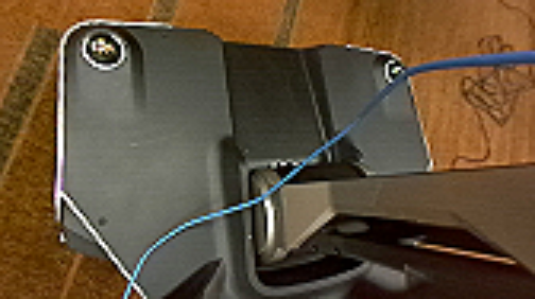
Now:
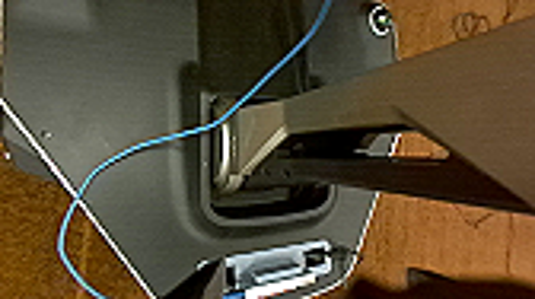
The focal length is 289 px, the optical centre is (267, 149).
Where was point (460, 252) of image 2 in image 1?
out of view
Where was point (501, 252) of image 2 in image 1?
out of view
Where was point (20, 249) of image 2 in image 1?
out of view
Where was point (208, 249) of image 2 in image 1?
out of view
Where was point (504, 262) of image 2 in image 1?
out of view
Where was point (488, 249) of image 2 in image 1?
out of view
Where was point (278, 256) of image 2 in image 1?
out of view
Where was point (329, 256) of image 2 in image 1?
out of view
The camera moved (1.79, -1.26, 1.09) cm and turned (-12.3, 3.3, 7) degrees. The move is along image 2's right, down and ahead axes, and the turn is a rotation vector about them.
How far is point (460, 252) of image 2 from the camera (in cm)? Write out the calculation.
Same point in image 1: out of view, so can't triangulate
Depth: about 126.6 cm
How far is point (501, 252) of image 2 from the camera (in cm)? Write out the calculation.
Same point in image 1: out of view, so can't triangulate
Depth: about 141.2 cm
